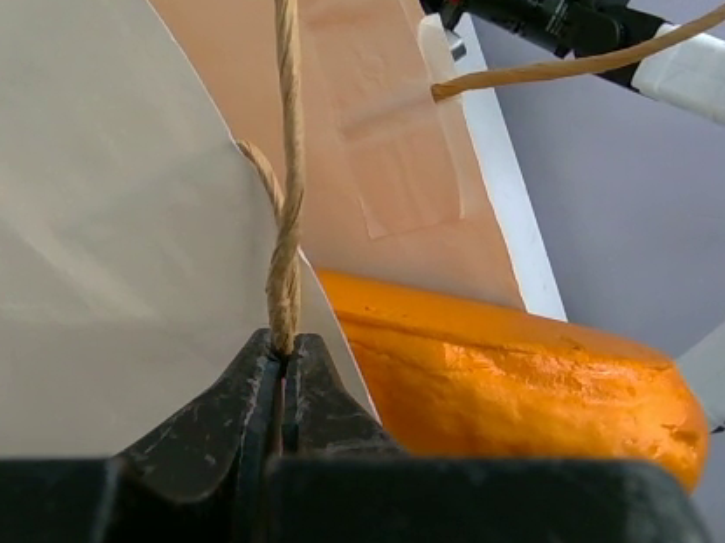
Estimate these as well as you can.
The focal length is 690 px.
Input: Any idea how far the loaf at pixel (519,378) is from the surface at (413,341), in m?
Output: 0.025 metres
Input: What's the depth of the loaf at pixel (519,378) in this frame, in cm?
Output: 15.4 centimetres
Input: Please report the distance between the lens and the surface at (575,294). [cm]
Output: 89.4 centimetres
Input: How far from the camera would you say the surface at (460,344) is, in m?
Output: 0.157 metres
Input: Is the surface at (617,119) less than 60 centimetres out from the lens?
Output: no
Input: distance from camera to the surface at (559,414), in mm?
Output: 152 millimetres
